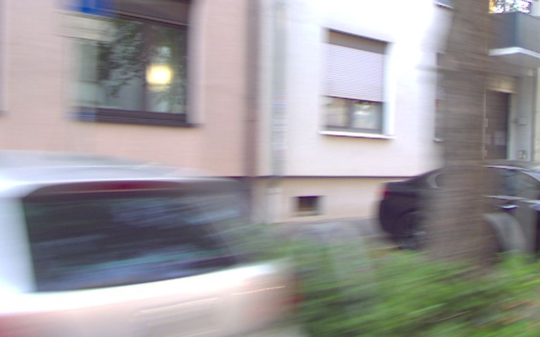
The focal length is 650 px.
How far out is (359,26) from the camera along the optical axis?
41.9 ft

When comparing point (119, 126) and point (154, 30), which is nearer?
point (119, 126)

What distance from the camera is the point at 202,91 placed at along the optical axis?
10.1 m

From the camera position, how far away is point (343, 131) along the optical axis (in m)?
12.5

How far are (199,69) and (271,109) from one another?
5.58 feet

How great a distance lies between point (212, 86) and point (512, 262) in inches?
199

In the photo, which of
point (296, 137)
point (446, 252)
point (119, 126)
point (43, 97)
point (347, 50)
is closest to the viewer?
point (43, 97)

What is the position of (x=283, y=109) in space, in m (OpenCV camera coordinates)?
(0.22, -0.98, 11.19)

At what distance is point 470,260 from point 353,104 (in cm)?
466

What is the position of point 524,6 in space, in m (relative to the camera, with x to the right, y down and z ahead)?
(7.06, -4.34, 18.50)

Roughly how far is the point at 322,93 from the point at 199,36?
9.70 feet

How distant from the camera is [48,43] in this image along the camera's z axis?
8.31 metres

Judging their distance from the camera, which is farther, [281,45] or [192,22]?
[281,45]

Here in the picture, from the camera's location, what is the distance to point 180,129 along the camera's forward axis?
388 inches

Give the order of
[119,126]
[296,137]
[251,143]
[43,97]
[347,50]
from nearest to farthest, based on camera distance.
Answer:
[43,97] → [119,126] → [251,143] → [296,137] → [347,50]

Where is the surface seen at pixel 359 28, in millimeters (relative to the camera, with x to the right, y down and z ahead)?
(1725, -2644, 12769)

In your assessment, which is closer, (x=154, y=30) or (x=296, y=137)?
(x=154, y=30)

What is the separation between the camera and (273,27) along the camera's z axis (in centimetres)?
1111

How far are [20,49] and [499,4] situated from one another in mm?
6072

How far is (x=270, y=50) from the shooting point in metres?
11.1

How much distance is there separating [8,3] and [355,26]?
6937 mm

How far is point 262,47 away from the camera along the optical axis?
10974 mm

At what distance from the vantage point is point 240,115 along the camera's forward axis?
35.1ft
